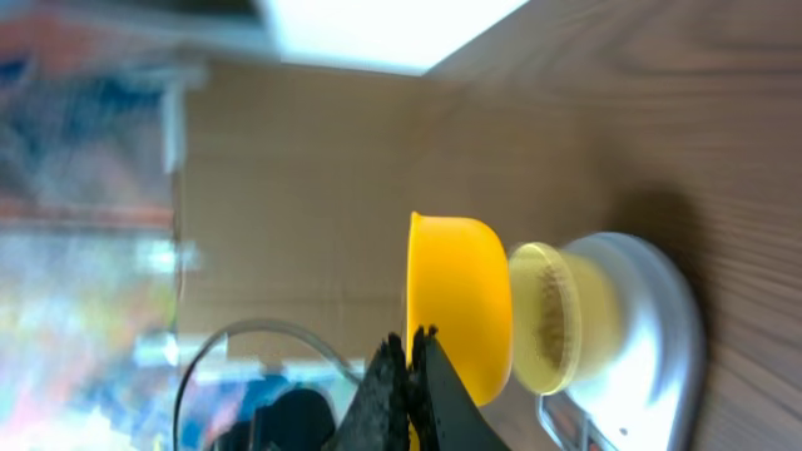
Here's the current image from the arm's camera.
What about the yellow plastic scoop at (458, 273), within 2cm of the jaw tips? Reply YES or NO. NO
